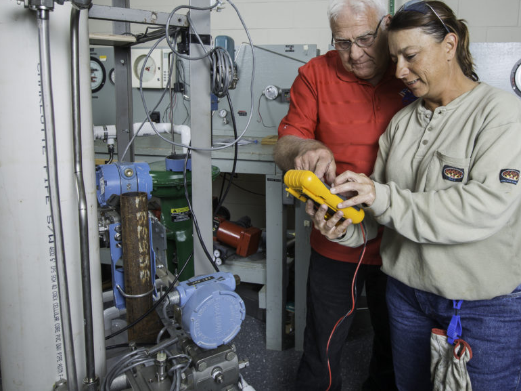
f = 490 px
<question>From the camera's point of view, how much farther is the red polo shirt at (343, 127) than the rusty metal pipe at (137, 267)?</question>
<answer>32.4 cm</answer>
<question>what is distance of the point at (221, 299) to the camera</question>
<answer>104.7 cm</answer>
<question>Range to the white pvc pipe at (146, 131)?</question>
<answer>188.4 cm</answer>
<question>Tell me the distance from the camera to the point at (30, 310).</question>
<answer>91.9 cm</answer>
